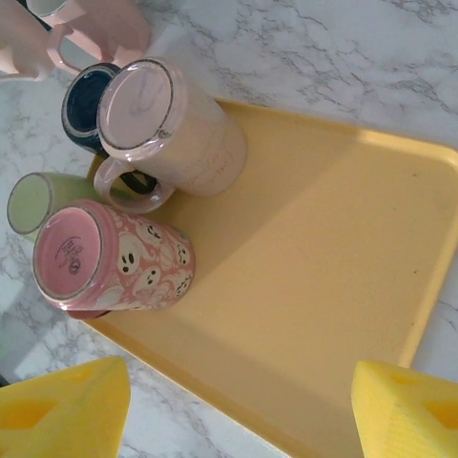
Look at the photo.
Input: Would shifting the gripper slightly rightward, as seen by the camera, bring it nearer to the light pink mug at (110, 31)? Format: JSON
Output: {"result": "no"}
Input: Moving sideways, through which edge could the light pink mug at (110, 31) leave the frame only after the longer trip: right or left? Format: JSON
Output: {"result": "right"}
